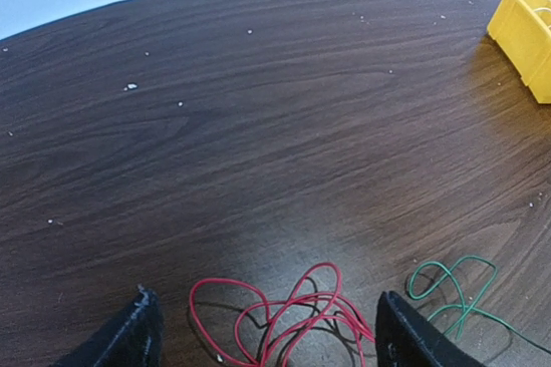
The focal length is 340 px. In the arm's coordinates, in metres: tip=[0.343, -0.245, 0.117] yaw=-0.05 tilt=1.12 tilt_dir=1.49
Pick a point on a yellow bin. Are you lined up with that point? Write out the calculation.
Yellow bin: pixel (523, 18)
Where the gripper would land if it went straight down: (257, 341)
Error right in the image ≈ 0.316 m
Error up in the image ≈ 0.295 m
Image right, in the arm's axes = (cos(yaw), sin(yaw)) = (cos(-0.05), sin(-0.05)) = (0.999, -0.050)
Image up, in the arm's axes = (-sin(yaw), cos(yaw)) = (0.050, 0.999)
Move = error right · image right + error up · image up = 0.316 · (0.999, -0.050) + 0.295 · (0.050, 0.999) = (0.330, 0.279) m
New position = tip + move = (0.343, -0.245) + (0.330, 0.279) = (0.673, 0.034) m
Distance to move = √(0.330² + 0.279²) = 0.432 m
Lined up (within 0.02 m)? 0.432 ≥ 0.02, so no
